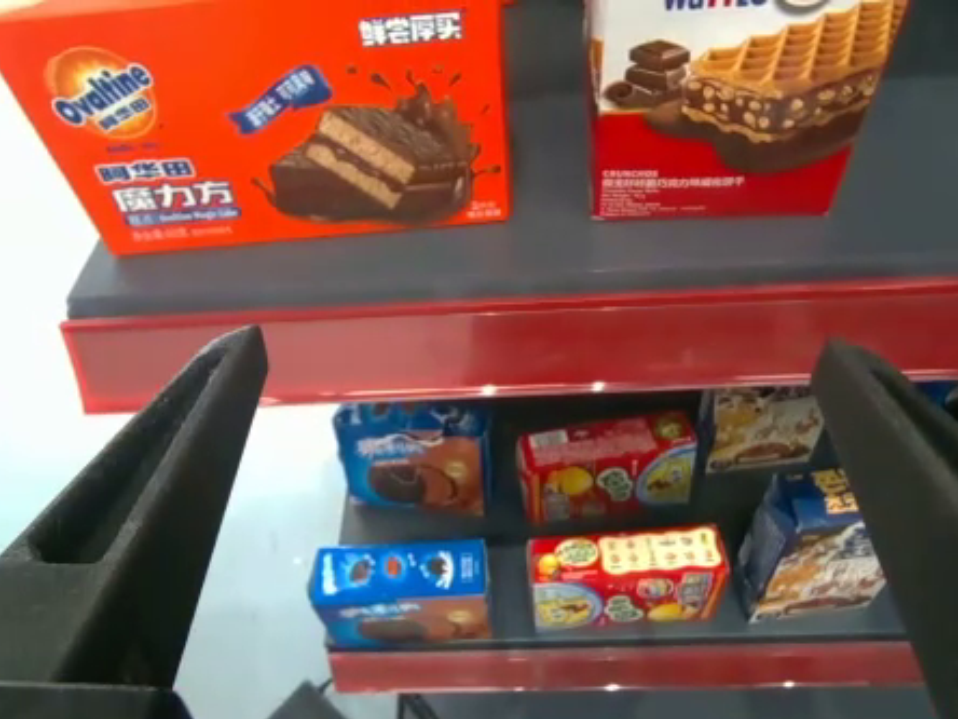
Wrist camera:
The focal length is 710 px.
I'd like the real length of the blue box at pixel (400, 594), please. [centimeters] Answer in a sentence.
Along its longest axis, the blue box at pixel (400, 594) measures 12.6cm.
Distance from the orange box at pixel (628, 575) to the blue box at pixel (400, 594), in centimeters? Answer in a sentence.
The Euclidean distance from the blue box at pixel (400, 594) to the orange box at pixel (628, 575) measures 16.3cm.
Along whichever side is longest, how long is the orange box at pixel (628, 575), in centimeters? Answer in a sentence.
In the real world, the longest dimension of the orange box at pixel (628, 575) is about 14.0cm.
